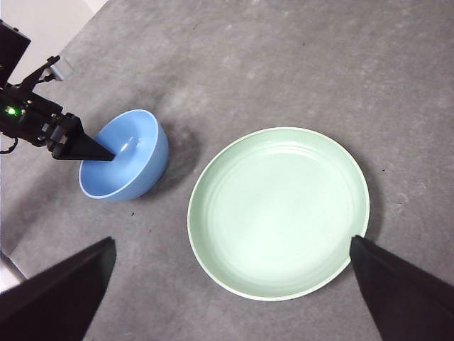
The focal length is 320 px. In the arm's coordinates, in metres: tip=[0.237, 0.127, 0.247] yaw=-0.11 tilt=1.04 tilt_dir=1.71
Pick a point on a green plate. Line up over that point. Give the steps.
Green plate: pixel (279, 209)
Where the gripper would land: (326, 335)
Offset right in the picture: about -0.029 m
Offset up in the picture: about 0.128 m
Picture right, in the arm's axes = (cos(yaw), sin(yaw)) = (cos(-0.11), sin(-0.11)) = (0.994, -0.110)
Picture up, in the arm's axes = (-sin(yaw), cos(yaw)) = (0.110, 0.994)
Move = offset right * picture right + offset up * picture up = -0.029 * (0.994, -0.110) + 0.128 * (0.110, 0.994) = (-0.015, 0.130) m
Target = tip + move = (0.237, 0.127) + (-0.015, 0.130) = (0.222, 0.257) m
Length of the move = sqrt((-0.015)^2 + 0.130^2) = 0.131 m
Lined up already (within 0.02 m)? 0.131 >= 0.02, so no
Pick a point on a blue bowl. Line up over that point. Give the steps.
Blue bowl: pixel (124, 159)
Where the gripper would land: (326, 335)
Offset right in the picture: about -0.254 m
Offset up in the picture: about 0.244 m
Picture right, in the arm's axes = (cos(yaw), sin(yaw)) = (cos(-0.11), sin(-0.11)) = (0.994, -0.110)
Picture up, in the arm's axes = (-sin(yaw), cos(yaw)) = (0.110, 0.994)
Move = offset right * picture right + offset up * picture up = -0.254 * (0.994, -0.110) + 0.244 * (0.110, 0.994) = (-0.226, 0.270) m
Target = tip + move = (0.237, 0.127) + (-0.226, 0.270) = (0.011, 0.397) m
Length of the move = sqrt((-0.226)^2 + 0.270^2) = 0.352 m
Lined up already (within 0.02 m)? 0.352 >= 0.02, so no
